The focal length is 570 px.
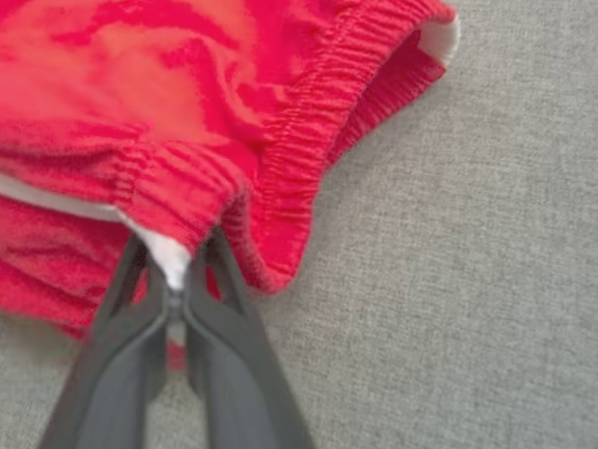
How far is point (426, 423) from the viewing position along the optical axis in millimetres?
168

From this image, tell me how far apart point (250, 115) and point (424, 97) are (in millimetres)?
65

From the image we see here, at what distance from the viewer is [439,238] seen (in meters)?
0.19

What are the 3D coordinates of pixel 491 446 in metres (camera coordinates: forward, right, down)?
(0.166, 0.048, 0.057)

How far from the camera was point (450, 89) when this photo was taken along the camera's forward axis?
0.695ft

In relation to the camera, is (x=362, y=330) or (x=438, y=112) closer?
(x=362, y=330)

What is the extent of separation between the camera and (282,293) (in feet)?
0.59

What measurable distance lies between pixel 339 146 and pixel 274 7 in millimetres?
57

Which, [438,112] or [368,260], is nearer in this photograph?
[368,260]

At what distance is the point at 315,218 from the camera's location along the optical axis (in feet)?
0.62

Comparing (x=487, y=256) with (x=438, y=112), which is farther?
(x=438, y=112)

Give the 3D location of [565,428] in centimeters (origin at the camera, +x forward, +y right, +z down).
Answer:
(16.6, 6.6, 5.1)

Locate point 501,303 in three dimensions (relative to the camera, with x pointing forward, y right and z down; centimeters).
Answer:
(17.9, 5.5, 2.2)

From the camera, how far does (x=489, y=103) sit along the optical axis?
20.8cm

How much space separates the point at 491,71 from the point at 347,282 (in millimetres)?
93

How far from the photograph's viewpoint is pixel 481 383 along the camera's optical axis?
0.560 feet

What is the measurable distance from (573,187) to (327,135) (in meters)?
0.08

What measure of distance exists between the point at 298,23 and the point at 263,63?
0.02 meters

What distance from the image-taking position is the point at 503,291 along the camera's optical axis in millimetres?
180

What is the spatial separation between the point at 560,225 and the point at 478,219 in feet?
0.07

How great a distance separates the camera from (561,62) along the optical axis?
21.5 centimetres
